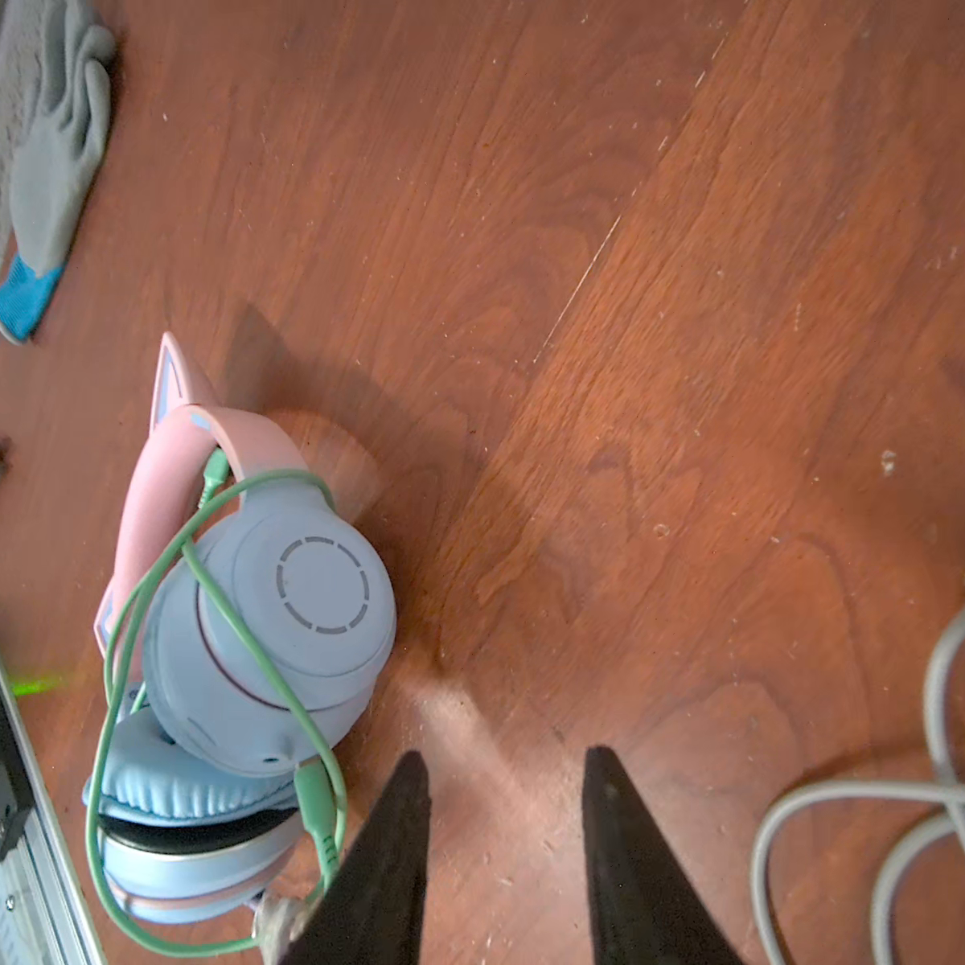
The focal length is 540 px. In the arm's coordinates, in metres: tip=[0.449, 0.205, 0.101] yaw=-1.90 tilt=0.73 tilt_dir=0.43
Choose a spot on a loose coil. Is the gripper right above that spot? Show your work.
Loose coil: pixel (939, 693)
Spot straight below the gripper: (644, 651)
Offset right in the image: about 0.072 m
Offset up in the image: about 0.001 m
Image right, in the arm's axes = (cos(yaw), sin(yaw)) = (cos(-1.90), sin(-1.90)) = (-0.323, -0.946)
Image up, in the arm's axes = (-sin(yaw), cos(yaw)) = (0.946, -0.323)
Move = offset right * image right + offset up * image up = 0.072 * (-0.323, -0.946) + 0.001 * (0.946, -0.323) = (-0.022, -0.068) m
New position = tip + move = (0.449, 0.205) + (-0.022, -0.068) = (0.427, 0.137) m
Length of the move = sqrt((-0.022)^2 + (-0.068)^2) = 0.071 m
Lined up (within 0.02 m)? 0.071 >= 0.02, so no
